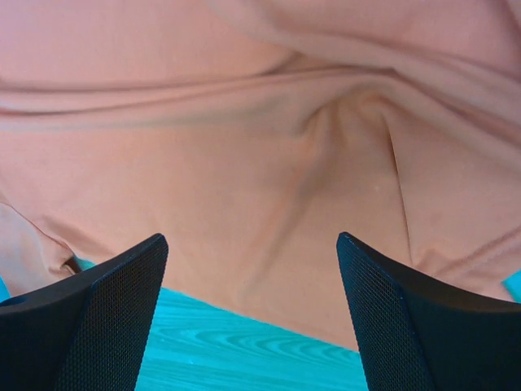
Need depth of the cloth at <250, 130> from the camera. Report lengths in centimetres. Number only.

19.7

